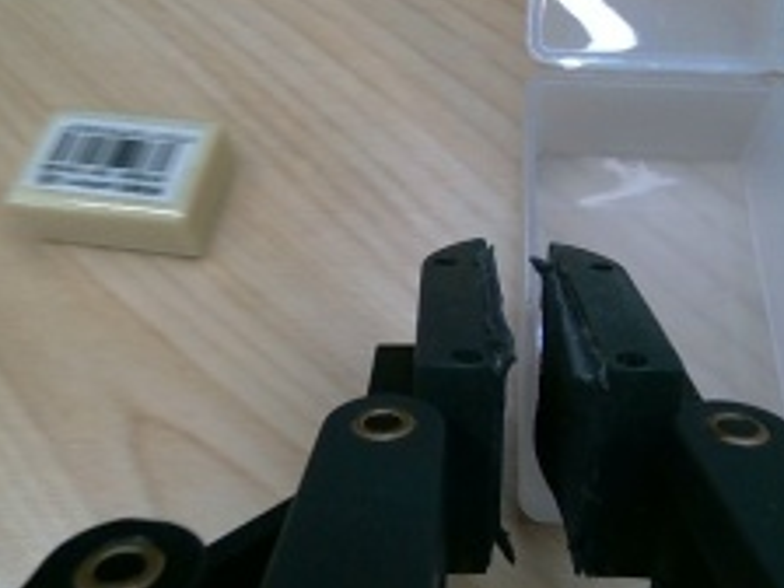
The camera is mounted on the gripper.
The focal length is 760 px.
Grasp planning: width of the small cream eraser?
0.023 m
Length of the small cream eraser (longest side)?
0.033 m
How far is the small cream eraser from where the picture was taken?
0.127 m
